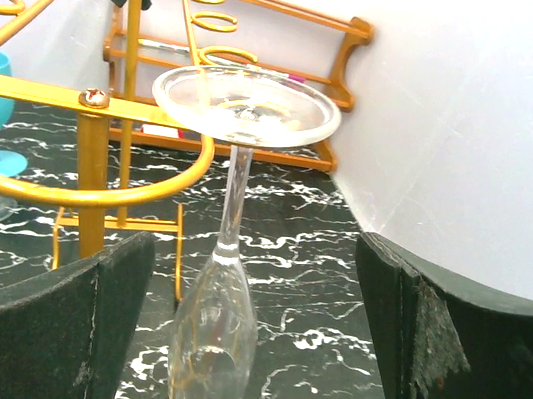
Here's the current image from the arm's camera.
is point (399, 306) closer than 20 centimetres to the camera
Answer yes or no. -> Yes.
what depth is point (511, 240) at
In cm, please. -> 41.8 centimetres.
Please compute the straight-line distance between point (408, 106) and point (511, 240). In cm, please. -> My estimate is 28.8 centimetres.
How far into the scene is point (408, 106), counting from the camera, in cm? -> Roughly 60.5 centimetres from the viewpoint.
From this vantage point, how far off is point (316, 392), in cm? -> Somewhere near 39.6 centimetres.
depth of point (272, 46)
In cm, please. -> About 78.0 centimetres from the camera.
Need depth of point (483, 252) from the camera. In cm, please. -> Roughly 45.1 centimetres.
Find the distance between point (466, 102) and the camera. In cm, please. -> About 49.5 centimetres from the camera.
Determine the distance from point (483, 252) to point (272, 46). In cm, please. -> Around 59.3 centimetres.
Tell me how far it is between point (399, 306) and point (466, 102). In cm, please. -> approx 49.6 centimetres
